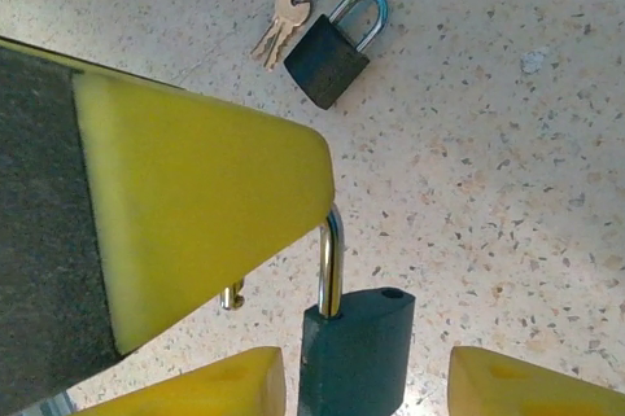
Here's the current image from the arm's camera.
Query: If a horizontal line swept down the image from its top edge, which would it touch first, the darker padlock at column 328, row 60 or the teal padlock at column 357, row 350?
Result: The darker padlock.
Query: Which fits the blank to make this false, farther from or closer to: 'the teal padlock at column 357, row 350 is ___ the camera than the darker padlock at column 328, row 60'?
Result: Farther from.
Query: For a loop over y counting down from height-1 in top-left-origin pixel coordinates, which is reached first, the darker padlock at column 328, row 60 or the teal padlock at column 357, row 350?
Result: The teal padlock.
